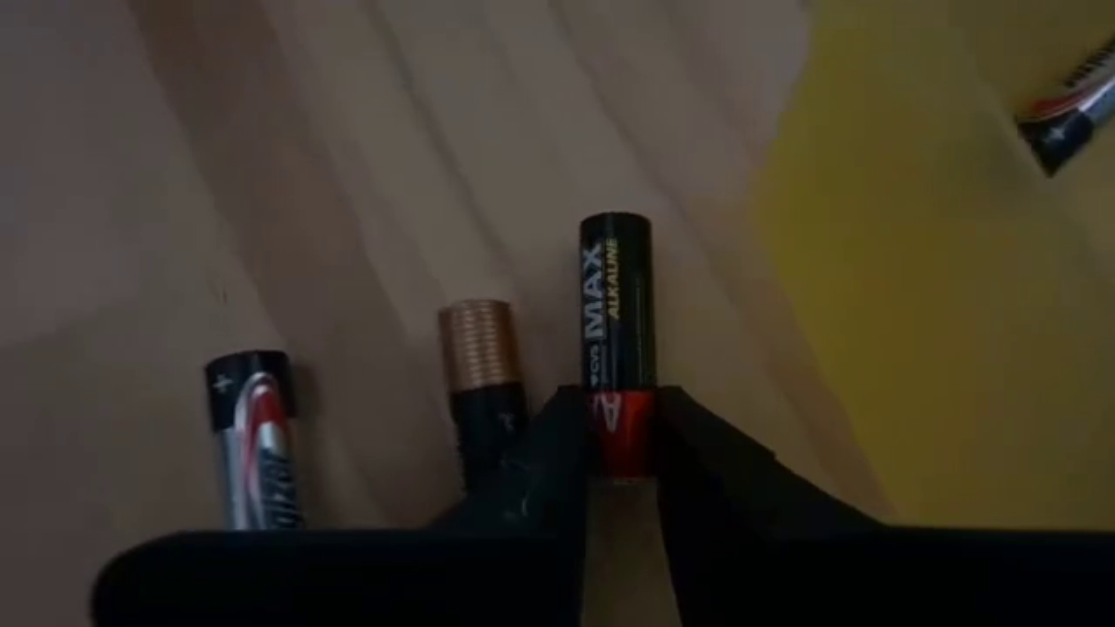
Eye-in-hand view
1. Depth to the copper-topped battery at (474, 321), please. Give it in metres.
approx. 0.107 metres
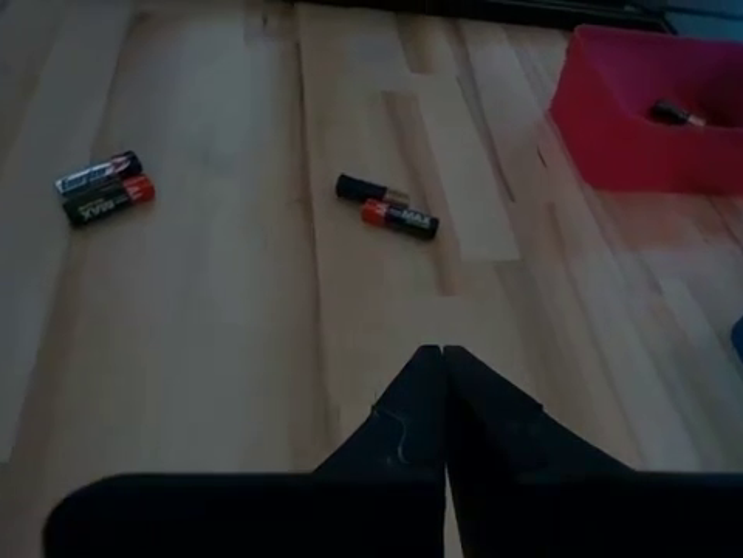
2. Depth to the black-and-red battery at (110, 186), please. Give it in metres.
approx. 0.289 metres
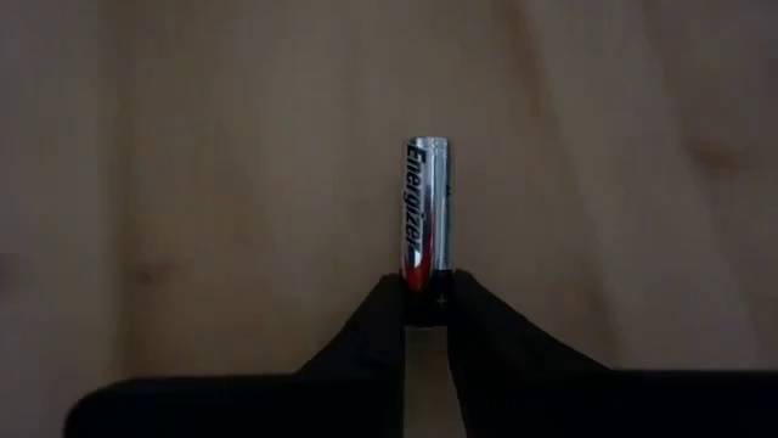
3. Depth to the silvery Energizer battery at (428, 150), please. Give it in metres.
approx. 0.096 metres
